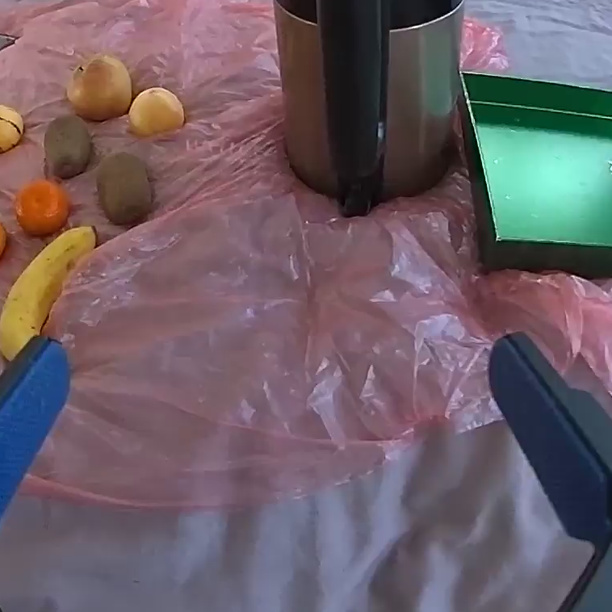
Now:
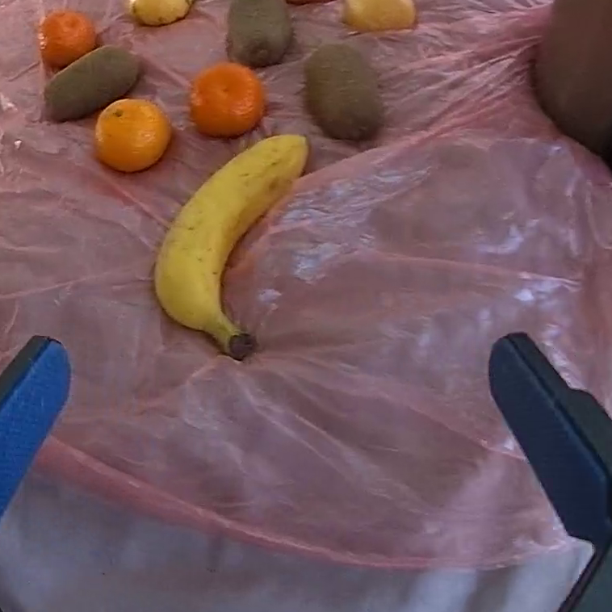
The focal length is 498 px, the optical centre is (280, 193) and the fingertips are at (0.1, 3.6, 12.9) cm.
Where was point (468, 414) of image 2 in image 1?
[201, 400]
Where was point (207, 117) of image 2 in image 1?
[28, 222]
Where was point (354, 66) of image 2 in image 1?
[128, 168]
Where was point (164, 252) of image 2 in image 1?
[1, 318]
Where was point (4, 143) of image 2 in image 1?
out of view
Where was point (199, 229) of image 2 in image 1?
[20, 299]
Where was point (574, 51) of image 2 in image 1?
[301, 119]
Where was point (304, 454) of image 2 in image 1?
[92, 436]
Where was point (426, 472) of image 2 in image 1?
[173, 442]
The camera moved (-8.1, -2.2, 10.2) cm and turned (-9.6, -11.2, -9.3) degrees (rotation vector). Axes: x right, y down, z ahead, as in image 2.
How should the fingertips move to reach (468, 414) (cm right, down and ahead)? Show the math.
Match in image 1: (201, 400)
Lens distortion: too large to triangulate
Estimated depth ≈ 17.2 cm
Right of the camera ≈ 7.4 cm
Down from the camera ≈ 8.7 cm
Offset = (right, down, depth) − fingertips = (7.4, 8.7, 17.2) − (0.1, 3.6, 12.9) = (7.3, 5.1, 4.3) cm
Between the fingers? no
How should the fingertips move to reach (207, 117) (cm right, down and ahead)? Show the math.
Match in image 1: (28, 222)
Lens distortion: too large to triangulate
Estimated depth ≈ 28.6 cm
Right of the camera = (x − centre x) × depth ÷ focal length = (207 − 280) × 28.6 ÷ 498 = -4.2 cm
Down from the camera = (y − centre y) × depth ÷ focal length = (117 − 193) × 28.6 ÷ 498 = -4.4 cm
Offset = (right, down, depth) − fingertips = (-4.2, -4.4, 28.6) − (0.1, 3.6, 12.9) = (-4.3, -8.0, 15.7) cm
Between the fingers? no
